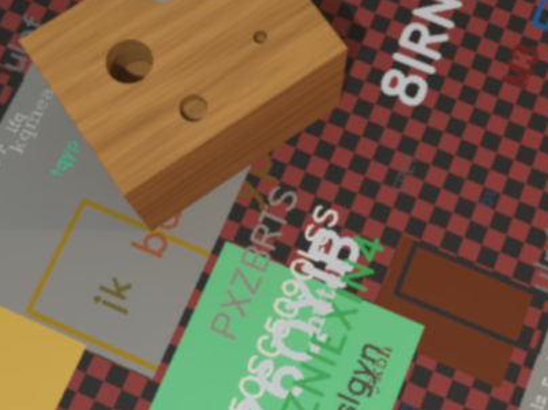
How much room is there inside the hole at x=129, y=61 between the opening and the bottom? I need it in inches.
1.0
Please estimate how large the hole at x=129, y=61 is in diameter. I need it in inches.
0.8
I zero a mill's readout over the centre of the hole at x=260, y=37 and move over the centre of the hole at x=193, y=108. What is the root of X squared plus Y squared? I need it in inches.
1.7
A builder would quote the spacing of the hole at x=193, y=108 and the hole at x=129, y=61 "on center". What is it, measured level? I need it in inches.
1.4
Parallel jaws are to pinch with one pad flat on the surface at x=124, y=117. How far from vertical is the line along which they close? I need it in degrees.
0
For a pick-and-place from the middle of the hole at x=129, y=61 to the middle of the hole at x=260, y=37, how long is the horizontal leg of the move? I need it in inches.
2.3
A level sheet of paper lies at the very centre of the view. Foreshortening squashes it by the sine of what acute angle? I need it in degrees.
77
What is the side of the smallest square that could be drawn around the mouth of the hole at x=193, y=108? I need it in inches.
0.5
